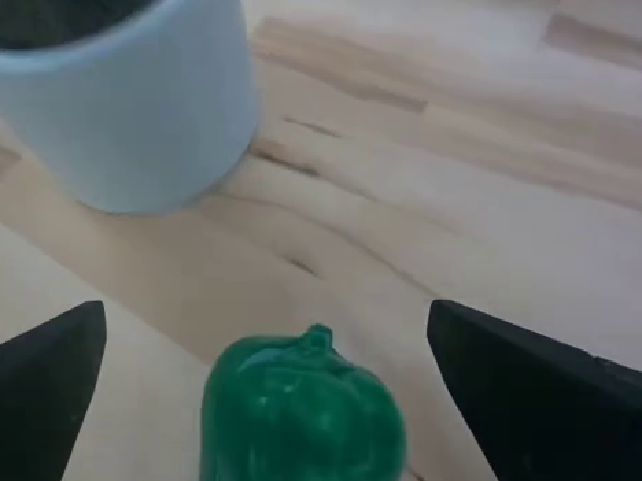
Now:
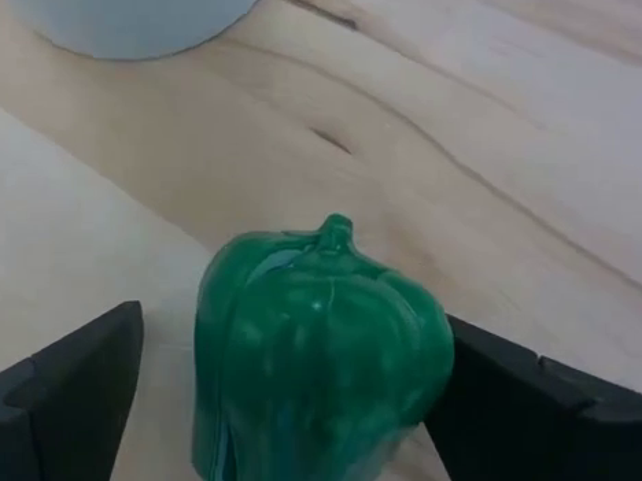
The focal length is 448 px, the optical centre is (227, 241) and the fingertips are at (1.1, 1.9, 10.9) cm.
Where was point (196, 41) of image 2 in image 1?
[194, 195]
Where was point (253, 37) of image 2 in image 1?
[237, 190]
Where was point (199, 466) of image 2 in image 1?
out of view
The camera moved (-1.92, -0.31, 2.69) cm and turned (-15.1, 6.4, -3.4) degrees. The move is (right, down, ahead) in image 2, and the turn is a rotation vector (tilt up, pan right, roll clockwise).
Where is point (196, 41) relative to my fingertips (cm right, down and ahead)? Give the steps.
Match in image 1: (194, 195)
Lens distortion: small
Corrected for the turn = (194, 195) rotated by (15.1, -6.4, 3.4) degrees = (146, 64)
Disparity in x = 146 - 196 = -50 px
Pixels from centre = 146 - 227 = -81 px
Depth = (focal length · move right - pixels from centre · move ahead) / disparity = (448 · (-1.92) - (-81) · 2.69) / (-50) = (-860.16 - (-217.89)) / (-50) = -642.27 / (-50) = 12.8 cm
Right of the camera = (x - centre x) · depth / focal length = (196 - 227) · 12.8 / 448 = -0.9 cm
Down from the camera = (y - centre y) · depth / focal length = (41 - 241) · 12.8 / 448 = -5.7 cm
Offset = (right, down, depth) - fingertips = (-0.9, -5.7, 12.8) - (1.1, 1.9, 10.9) = (-2.0, -7.6, 1.9) cm
Is that point where the fingertips would close? no
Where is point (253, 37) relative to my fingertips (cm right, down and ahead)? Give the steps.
Match in image 1: (237, 190)
Lens distortion: small
Corrected for the turn = (237, 190) rotated by (15.1, -6.4, 3.4) degrees = (192, 62)
Disparity in x = 192 - 253 = -61 px
Pixels from centre = 192 - 227 = -35 px
Depth = (focal length · move right - pixels from centre · move ahead) / disparity = (448 · (-1.92) - (-35) · 2.69) / (-61) = (-860.16 - (-94.15)) / (-61) = -766.01 / (-61) = 12.6 cm
Right of the camera = (x - centre x) · depth / focal length = (253 - 227) · 12.6 / 448 = 0.7 cm
Down from the camera = (y - centre y) · depth / focal length = (37 - 241) · 12.6 / 448 = -5.7 cm
Offset = (right, down, depth) - fingertips = (0.7, -5.7, 12.6) - (1.1, 1.9, 10.9) = (-0.4, -7.6, 1.7) cm
Is that point where the fingertips would close? no
